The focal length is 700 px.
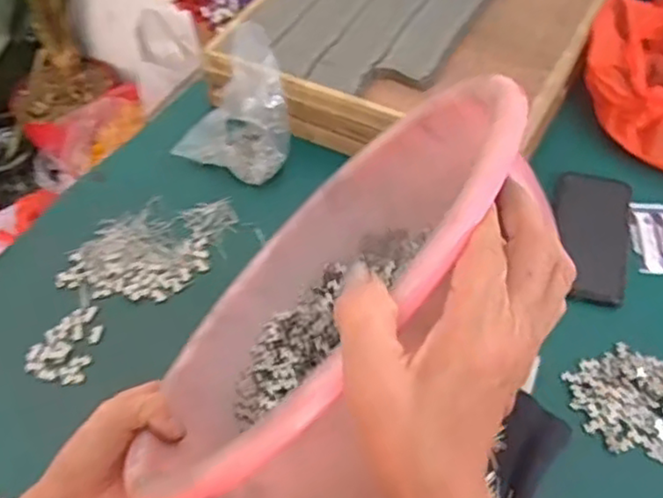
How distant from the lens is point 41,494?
18.51 inches

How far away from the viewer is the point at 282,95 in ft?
2.61

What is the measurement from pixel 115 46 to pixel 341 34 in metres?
0.96

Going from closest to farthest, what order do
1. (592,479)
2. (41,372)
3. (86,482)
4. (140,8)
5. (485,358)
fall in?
(485,358), (86,482), (592,479), (41,372), (140,8)

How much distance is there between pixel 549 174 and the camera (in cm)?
77.5

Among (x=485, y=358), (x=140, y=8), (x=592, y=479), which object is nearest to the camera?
(x=485, y=358)

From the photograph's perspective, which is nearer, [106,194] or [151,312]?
[151,312]

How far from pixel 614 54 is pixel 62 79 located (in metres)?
1.28

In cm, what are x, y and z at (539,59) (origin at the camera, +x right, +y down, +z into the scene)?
(24.5, -22.3, 82.1)

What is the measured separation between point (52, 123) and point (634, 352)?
136.0 cm

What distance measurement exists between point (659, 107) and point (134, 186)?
1.988 feet

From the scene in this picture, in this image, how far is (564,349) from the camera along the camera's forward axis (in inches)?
26.01

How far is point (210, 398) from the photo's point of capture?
0.56 meters

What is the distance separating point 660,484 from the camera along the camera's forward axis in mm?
587

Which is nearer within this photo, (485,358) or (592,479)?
(485,358)

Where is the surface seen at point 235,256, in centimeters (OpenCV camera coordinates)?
(-10.3, 0.8, 74.5)

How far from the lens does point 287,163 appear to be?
826 millimetres

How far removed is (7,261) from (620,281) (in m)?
0.63

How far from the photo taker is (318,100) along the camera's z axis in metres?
0.79

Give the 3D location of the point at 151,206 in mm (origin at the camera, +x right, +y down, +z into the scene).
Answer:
(-207, -49, 804)

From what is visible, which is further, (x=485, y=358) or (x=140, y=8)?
(x=140, y=8)

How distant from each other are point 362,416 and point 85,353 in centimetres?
48.1

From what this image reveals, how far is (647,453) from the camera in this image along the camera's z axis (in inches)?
23.59
